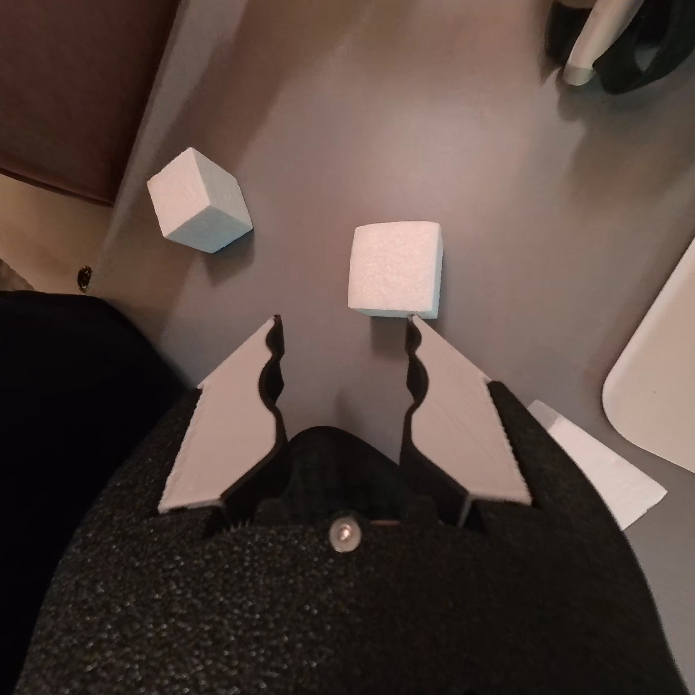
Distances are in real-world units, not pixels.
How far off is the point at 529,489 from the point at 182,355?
0.298m

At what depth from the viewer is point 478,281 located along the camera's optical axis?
0.629ft

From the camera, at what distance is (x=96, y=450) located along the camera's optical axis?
205 mm

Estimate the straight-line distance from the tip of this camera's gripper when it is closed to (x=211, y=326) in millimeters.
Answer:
172

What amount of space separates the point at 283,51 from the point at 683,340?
0.341 metres

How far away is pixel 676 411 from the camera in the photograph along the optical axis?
156mm

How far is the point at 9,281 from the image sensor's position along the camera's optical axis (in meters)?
2.182

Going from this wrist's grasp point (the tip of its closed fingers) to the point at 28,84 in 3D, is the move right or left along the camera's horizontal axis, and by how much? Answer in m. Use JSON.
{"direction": "left", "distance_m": 0.269}

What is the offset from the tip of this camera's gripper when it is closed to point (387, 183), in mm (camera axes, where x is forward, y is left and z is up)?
(58, -29, 105)

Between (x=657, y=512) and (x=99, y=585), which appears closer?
(x=99, y=585)

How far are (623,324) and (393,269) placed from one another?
0.134 m

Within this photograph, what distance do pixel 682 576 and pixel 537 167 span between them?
0.245 meters

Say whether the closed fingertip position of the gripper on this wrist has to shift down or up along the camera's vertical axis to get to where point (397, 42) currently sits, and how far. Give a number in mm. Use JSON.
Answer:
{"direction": "up", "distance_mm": 202}

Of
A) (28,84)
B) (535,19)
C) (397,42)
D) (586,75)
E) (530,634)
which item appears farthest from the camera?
(28,84)

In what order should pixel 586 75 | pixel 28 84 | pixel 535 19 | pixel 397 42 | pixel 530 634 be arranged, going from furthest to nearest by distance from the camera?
pixel 28 84, pixel 397 42, pixel 535 19, pixel 586 75, pixel 530 634

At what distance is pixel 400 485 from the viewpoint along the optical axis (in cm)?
19.6

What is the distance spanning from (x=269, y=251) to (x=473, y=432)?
223 millimetres

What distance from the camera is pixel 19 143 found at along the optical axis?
260 millimetres

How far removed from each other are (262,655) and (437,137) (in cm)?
25.4

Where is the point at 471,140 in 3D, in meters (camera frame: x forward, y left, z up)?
(0.191, -0.081, 0.136)

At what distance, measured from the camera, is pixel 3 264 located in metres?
2.147

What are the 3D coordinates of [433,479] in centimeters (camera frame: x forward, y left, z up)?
(6.7, -2.0, -3.0)

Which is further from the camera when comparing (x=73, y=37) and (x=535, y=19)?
(x=73, y=37)

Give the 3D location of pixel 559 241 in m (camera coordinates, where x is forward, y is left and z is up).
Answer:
(0.176, -0.127, 0.064)

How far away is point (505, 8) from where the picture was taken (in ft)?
0.598

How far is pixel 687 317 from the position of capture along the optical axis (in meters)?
0.153

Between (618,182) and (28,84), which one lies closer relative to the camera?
(618,182)
